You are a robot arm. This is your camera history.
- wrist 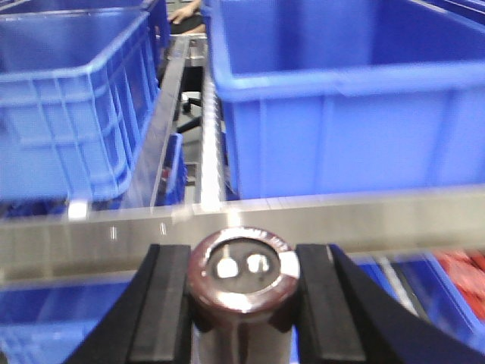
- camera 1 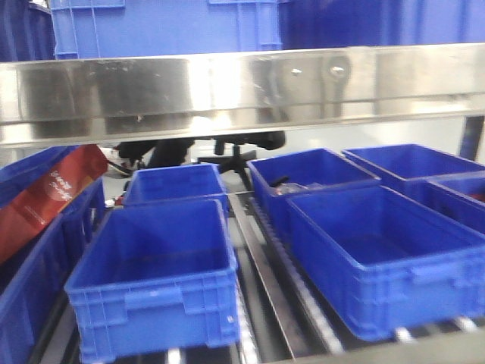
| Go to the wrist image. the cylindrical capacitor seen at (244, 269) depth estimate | 0.099 m |
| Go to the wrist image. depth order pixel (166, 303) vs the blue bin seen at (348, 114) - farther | the blue bin seen at (348, 114) |
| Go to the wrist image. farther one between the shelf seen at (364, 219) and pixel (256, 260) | the shelf seen at (364, 219) |
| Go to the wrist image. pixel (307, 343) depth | 0.084 m |
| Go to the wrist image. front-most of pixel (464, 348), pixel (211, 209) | pixel (464, 348) |
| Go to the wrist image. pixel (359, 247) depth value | 0.468 m |
